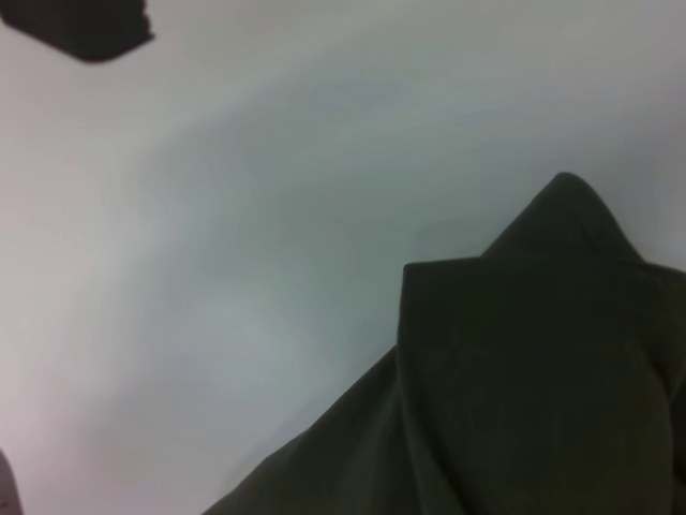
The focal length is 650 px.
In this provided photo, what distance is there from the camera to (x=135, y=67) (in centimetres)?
44.9

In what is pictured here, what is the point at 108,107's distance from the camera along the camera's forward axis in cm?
44.0

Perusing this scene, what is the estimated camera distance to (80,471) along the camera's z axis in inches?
13.46

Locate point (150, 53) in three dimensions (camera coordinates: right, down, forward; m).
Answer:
(-0.136, -0.143, 0.450)

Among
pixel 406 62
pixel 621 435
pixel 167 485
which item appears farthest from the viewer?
pixel 406 62

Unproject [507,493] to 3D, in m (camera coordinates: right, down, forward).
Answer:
(0.065, 0.095, 0.267)

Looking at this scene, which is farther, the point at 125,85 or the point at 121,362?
the point at 125,85

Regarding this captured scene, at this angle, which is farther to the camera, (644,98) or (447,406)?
(644,98)

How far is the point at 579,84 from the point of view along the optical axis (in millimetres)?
352

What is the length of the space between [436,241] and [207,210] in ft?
0.457

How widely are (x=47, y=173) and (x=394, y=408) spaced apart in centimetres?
29.0

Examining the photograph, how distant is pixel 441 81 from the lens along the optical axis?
378 millimetres

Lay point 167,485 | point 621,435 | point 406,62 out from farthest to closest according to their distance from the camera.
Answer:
point 406,62
point 167,485
point 621,435

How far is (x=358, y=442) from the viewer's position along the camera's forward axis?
28.3 cm

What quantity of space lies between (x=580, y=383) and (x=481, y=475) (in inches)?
2.25

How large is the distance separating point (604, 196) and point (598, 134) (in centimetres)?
3.6

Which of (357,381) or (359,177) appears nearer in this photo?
(357,381)

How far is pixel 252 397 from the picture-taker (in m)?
0.332

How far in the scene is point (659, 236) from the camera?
0.308m

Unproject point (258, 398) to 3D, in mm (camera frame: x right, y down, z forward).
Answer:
(-46, 70, 331)

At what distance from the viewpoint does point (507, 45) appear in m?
0.375

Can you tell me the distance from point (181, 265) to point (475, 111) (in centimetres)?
18.8

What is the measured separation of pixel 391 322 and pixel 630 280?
0.370ft
